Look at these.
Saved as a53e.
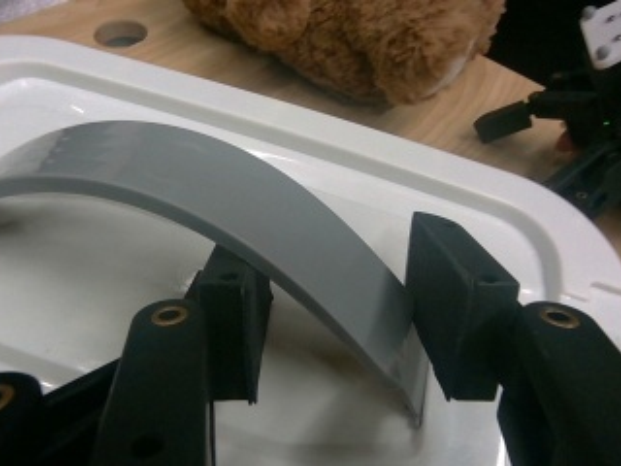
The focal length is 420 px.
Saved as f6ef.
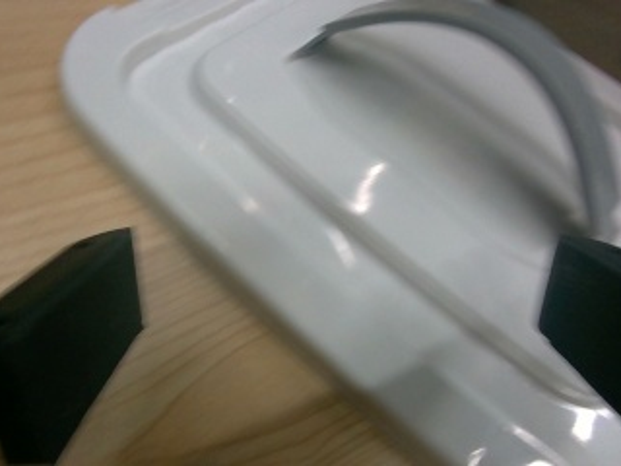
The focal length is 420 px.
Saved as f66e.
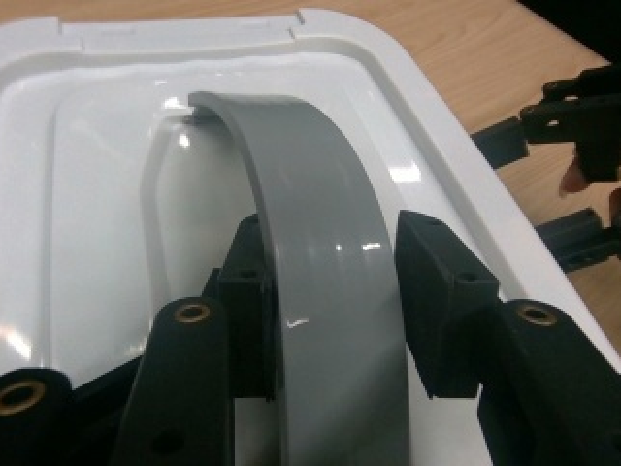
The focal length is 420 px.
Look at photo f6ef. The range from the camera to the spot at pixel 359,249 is 136 millimetres.
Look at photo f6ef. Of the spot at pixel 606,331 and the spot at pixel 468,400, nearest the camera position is the spot at pixel 606,331.
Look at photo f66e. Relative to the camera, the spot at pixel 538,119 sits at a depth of 216 millimetres.
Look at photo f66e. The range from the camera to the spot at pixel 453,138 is 169 millimetres.
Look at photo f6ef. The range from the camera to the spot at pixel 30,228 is 123 millimetres.
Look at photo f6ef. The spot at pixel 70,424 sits 66 millimetres from the camera.
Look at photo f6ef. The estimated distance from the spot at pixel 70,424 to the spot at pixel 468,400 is 96 millimetres.
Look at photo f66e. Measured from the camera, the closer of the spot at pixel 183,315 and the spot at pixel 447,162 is the spot at pixel 183,315.
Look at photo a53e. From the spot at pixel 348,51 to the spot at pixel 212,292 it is 298 millimetres.
